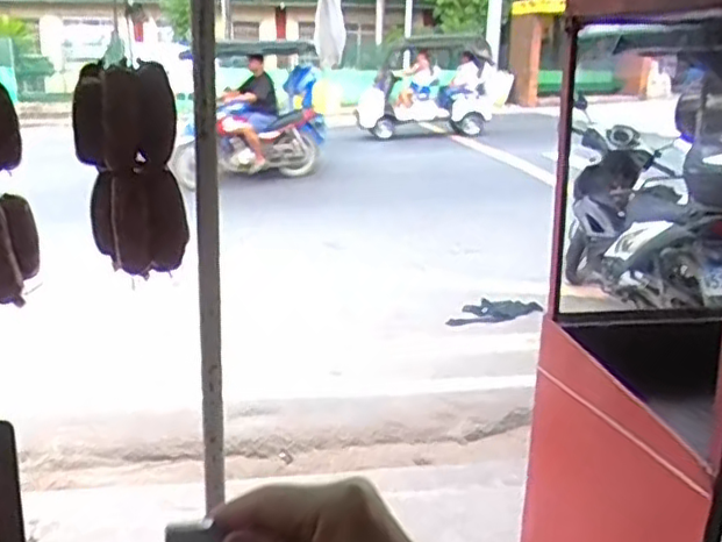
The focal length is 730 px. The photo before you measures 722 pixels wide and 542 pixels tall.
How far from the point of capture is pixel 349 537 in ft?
1.105

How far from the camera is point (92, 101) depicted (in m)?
0.575

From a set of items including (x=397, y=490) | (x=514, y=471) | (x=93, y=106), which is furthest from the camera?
(x=514, y=471)

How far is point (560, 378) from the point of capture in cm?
144.2

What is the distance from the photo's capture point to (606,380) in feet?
4.057

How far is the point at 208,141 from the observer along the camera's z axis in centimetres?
61.7

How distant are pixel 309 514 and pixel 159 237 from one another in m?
0.331

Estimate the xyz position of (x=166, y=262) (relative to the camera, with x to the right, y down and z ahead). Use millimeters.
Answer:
(-165, -7, 615)

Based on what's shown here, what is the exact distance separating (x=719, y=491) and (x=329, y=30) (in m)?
1.061

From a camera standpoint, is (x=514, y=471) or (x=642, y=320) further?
(x=514, y=471)

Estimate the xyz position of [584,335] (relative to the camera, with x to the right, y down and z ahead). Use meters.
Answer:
(0.464, 0.134, 1.546)

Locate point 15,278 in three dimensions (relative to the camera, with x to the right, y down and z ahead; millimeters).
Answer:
(-290, 6, 601)

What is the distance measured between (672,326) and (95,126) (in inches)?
49.35

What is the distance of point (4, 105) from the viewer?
58.9 cm

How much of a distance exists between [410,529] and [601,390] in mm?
1409

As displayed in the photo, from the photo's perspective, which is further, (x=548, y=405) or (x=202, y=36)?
(x=548, y=405)

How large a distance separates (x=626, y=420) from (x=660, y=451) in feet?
0.319

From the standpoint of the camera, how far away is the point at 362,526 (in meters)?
0.338

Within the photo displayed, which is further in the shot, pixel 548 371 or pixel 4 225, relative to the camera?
pixel 548 371

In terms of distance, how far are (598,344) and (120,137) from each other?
121.7cm

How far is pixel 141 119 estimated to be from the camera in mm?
583

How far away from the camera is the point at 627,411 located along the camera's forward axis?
1.189 m

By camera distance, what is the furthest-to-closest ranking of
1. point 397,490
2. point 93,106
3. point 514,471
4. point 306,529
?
point 514,471, point 397,490, point 93,106, point 306,529
